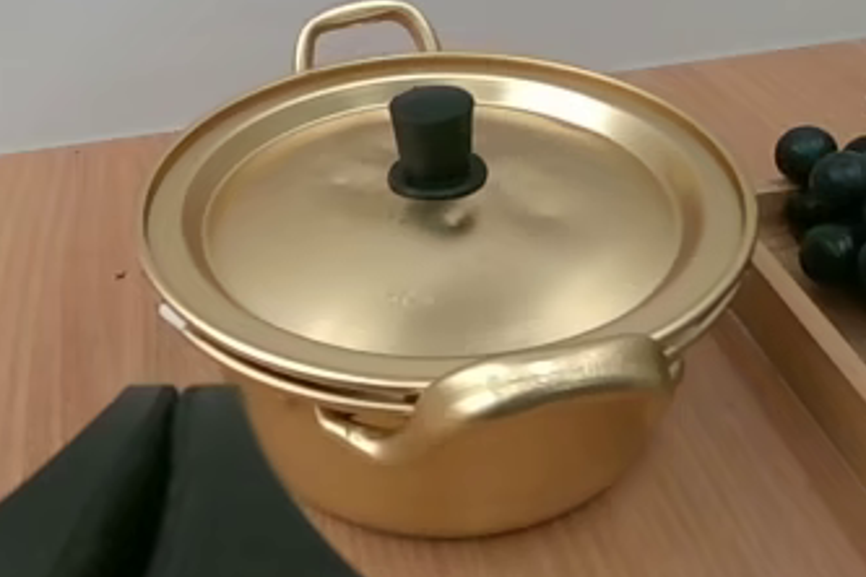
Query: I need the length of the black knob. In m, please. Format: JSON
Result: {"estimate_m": 0.031}
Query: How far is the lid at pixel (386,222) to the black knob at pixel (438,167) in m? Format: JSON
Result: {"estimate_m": 0.021}
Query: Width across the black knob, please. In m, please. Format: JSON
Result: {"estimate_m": 0.021}
